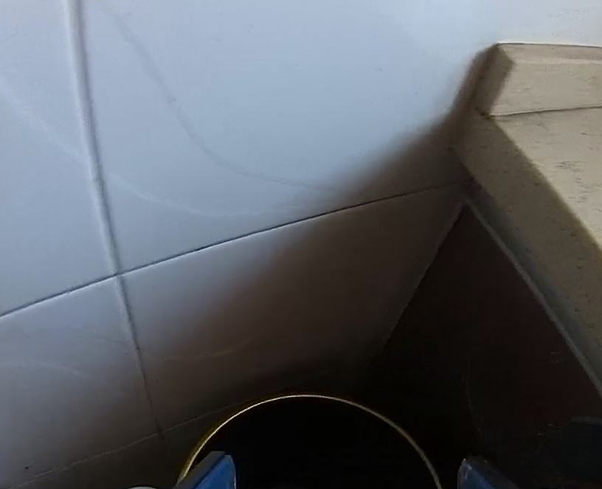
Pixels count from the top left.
nearest to cam (the spot at pixel (154, 463)|the spot at pixel (568, 346))	spot at pixel (568, 346)
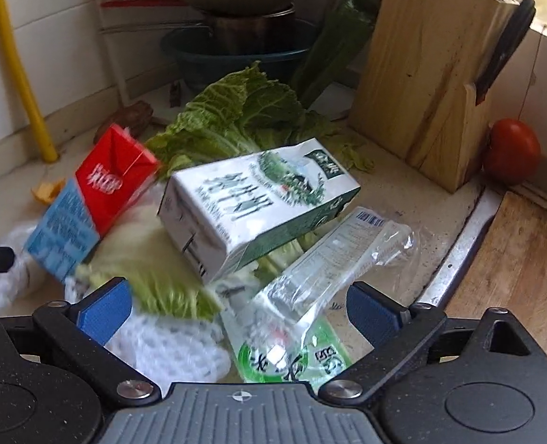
nearest to cam (the spot at pixel (392, 101)|the spot at pixel (432, 333))	spot at pixel (432, 333)
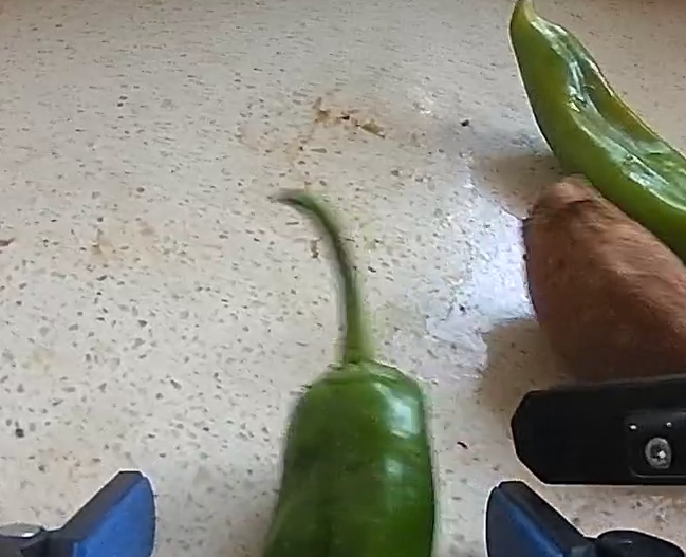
nearest to cam (the spot at pixel (570, 172)|the spot at pixel (346, 464))	spot at pixel (346, 464)
